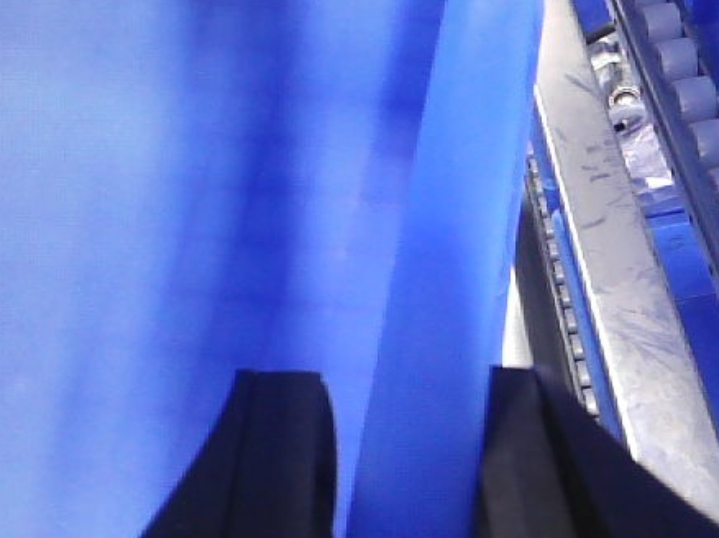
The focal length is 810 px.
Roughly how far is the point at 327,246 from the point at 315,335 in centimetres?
3.4

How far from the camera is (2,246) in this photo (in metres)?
0.31

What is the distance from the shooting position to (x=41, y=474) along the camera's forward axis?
280mm

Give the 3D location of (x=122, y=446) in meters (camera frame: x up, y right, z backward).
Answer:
(-0.059, -0.079, -0.280)

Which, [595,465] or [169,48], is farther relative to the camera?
[169,48]

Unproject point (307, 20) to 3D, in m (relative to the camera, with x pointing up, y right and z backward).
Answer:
(0.104, -0.022, -0.331)

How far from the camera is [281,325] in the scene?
0.29m

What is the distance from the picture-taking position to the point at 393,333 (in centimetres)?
11.3

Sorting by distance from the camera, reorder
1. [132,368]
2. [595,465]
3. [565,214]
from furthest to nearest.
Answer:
[565,214], [132,368], [595,465]

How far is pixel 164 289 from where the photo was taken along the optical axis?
0.975 feet

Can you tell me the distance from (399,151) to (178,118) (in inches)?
3.49

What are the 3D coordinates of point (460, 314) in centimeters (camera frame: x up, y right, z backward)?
(-0.6, 1.4, -11.1)

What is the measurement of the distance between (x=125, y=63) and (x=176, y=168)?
56mm

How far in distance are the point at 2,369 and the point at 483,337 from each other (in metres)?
0.24

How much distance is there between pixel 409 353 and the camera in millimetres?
109

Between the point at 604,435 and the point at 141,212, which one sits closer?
the point at 604,435

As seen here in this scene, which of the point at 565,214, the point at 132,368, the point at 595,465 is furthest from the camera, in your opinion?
the point at 565,214

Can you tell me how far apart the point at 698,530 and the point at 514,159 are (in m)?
0.07

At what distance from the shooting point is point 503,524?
0.283 ft

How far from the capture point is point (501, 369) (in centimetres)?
10.8

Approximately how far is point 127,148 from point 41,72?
60 mm

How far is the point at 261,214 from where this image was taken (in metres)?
0.31

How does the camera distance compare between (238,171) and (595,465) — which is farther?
(238,171)
